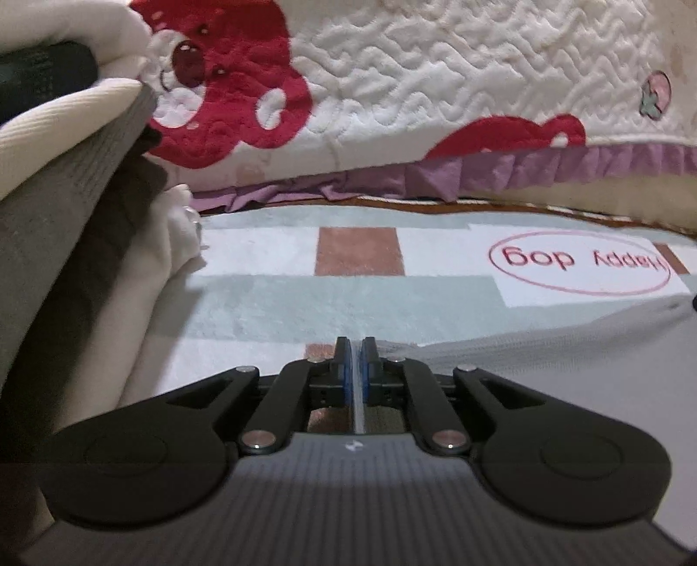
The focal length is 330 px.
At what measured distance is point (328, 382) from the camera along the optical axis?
0.098 m

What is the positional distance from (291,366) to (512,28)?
32.6 centimetres

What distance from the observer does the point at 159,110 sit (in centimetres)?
26.8

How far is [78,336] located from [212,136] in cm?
23.5

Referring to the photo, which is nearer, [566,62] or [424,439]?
[424,439]

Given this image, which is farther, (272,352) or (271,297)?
(271,297)

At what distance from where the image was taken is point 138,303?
0.586ft

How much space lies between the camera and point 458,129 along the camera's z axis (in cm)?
28.3

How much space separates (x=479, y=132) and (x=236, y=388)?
30.6 cm

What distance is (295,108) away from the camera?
0.277m

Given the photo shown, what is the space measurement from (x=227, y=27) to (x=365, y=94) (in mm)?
150

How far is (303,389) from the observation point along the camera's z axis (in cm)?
8.5

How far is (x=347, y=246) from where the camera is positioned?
272 mm

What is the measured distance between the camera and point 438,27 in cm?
22.6

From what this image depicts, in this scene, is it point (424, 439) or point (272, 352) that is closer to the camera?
point (424, 439)

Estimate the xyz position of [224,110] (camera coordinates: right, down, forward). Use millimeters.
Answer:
(-125, -156, 275)

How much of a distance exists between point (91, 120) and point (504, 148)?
33.9 cm

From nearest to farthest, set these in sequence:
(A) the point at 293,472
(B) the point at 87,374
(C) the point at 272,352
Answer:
(A) the point at 293,472 → (B) the point at 87,374 → (C) the point at 272,352

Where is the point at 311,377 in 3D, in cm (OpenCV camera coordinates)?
(-1.3, 3.3, 9.8)

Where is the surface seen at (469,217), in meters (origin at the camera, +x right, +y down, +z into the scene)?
(0.117, -0.052, 0.311)

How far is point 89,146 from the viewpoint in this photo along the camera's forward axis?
11.1cm

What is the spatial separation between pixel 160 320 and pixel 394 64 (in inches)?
11.25

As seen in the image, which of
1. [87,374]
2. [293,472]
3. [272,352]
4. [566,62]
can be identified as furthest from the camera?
[566,62]
